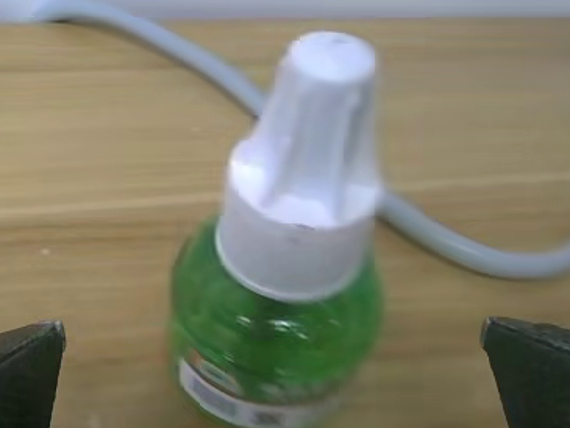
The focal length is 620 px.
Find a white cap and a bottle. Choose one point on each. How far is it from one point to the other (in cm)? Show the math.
White cap: pixel (303, 192), depth ≈ 9.1 cm
Bottle: pixel (278, 299), depth ≈ 10.4 cm
Offset in the image plane ≈ 1.6 cm
Depth offset = 10.4 − 9.1 = 1.3 cm
Straight-line distance = √(offset in the image plane² + depth offset²) = √(1.6² + 1.3²) = 2.1 cm
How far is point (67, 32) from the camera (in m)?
0.230
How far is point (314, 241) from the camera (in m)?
0.092
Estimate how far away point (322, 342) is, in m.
0.110
